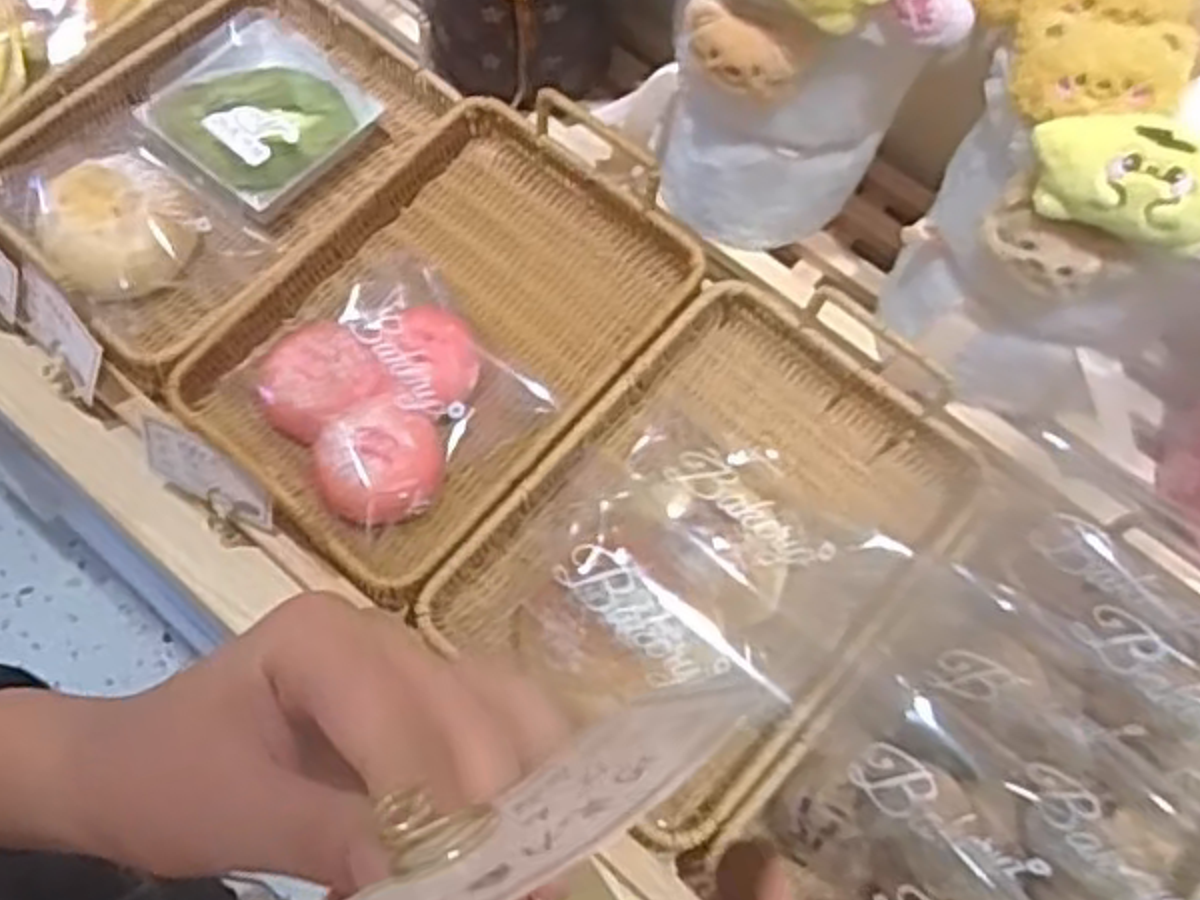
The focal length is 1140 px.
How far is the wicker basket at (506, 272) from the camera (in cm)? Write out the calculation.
Edge pixels: (596, 176), (278, 520)
Actual size ≈ 29.4 cm
Size in pixels = sqrt((596 - 278)^2 + (520 - 176)^2) = 468 px
Depth = focal length * actual size / size in pixels = 1140 * 29.4 / 468 = 71.6 cm
